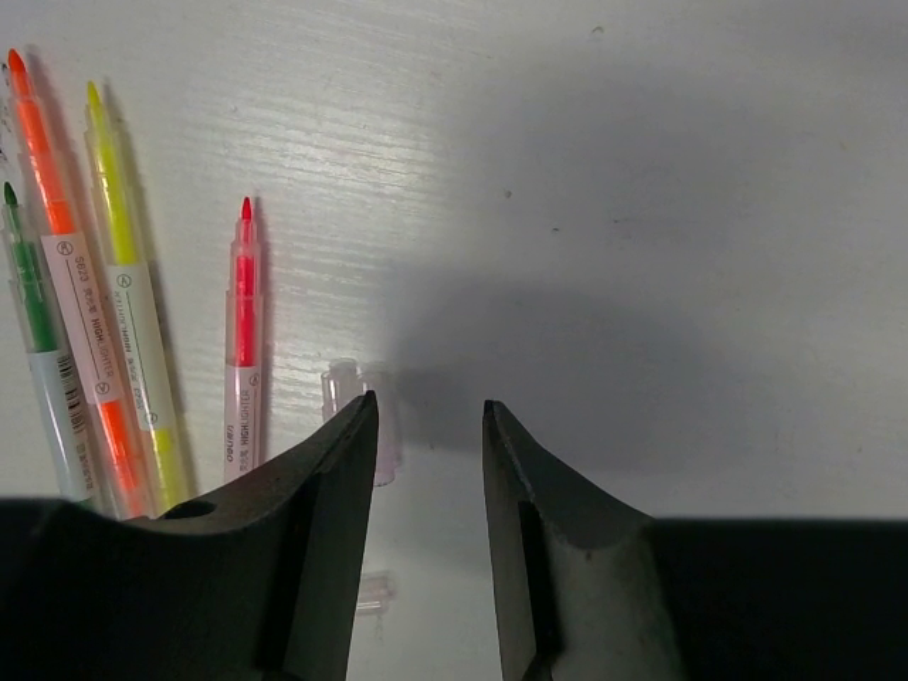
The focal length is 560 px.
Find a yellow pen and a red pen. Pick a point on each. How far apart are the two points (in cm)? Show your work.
Yellow pen: at (124, 258), depth ~ 14.9 cm
Red pen: at (244, 294), depth ~ 15.1 cm
Difference in the image plane ~ 3.4 cm
Depth difference = 15.1 - 14.9 = 0.2 cm
Total distance = sqrt(difference in the image plane**2 + depth difference**2) = sqrt(3.4**2 + 0.2**2) = 3.4 cm
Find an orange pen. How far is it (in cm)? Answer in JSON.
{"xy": [80, 294], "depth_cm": 15.3}
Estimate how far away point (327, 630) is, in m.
0.093
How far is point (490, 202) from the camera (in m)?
0.147
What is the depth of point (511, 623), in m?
0.081
